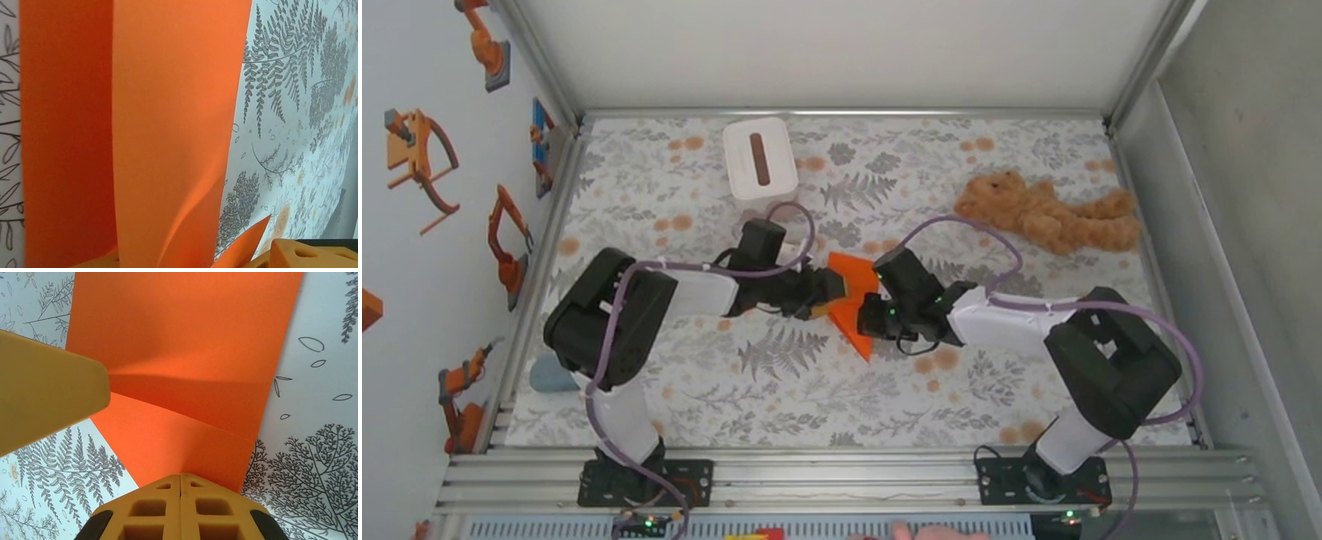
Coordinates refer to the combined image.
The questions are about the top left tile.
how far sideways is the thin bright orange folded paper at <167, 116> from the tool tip 15 millimeters left.
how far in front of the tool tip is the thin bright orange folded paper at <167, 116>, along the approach 19 millimeters.
